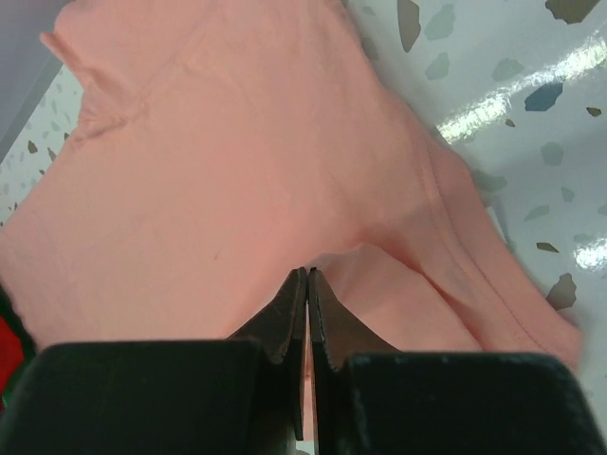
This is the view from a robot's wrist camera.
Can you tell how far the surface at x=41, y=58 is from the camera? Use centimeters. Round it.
36 cm from the camera.
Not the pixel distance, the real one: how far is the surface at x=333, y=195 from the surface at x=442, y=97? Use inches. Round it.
Around 3 in.
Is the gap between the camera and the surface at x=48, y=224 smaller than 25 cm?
Nope
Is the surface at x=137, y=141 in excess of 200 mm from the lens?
Yep
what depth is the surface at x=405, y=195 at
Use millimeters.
218 mm.
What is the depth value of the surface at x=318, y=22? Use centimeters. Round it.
It's roughly 22 cm from the lens.
